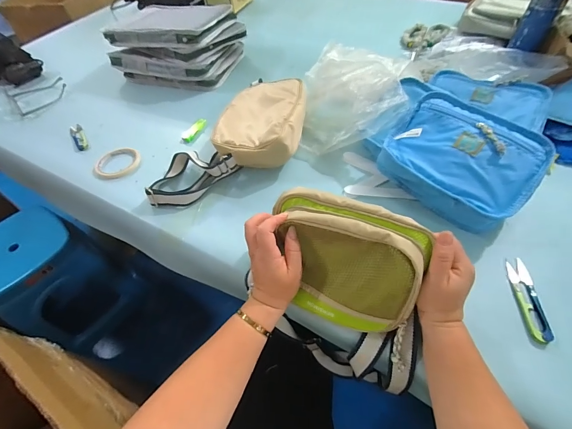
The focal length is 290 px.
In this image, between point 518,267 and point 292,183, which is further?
point 292,183

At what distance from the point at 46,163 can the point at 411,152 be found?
0.76 meters

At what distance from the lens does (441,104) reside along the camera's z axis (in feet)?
1.63

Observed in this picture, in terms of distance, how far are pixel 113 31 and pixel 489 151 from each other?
0.91m

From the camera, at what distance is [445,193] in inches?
17.38

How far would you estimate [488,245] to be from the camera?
18.62 inches

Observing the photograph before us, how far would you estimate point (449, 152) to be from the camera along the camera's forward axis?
45.8cm

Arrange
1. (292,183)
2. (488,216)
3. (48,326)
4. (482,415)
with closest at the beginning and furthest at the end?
(482,415), (488,216), (292,183), (48,326)

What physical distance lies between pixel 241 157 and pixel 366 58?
0.32 m

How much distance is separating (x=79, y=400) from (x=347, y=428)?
85.9cm

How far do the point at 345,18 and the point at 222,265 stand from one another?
1116 millimetres

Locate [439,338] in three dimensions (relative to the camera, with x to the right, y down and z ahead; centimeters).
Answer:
(17.9, 14.5, 34.3)

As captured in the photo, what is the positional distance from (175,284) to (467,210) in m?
1.14

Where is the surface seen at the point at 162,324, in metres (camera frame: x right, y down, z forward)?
(-0.514, 0.460, 1.227)

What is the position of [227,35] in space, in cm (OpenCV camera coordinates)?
(-15.4, -47.2, 77.8)

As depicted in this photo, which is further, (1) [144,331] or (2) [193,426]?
(1) [144,331]

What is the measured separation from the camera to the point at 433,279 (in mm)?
336

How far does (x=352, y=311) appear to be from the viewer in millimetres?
375

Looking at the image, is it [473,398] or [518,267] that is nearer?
[473,398]

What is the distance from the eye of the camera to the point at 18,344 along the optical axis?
522 millimetres

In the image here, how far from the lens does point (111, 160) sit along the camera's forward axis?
647 mm

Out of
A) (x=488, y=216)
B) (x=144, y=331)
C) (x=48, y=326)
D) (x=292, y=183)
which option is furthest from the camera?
(x=144, y=331)

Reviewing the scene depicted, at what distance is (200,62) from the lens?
0.76 metres
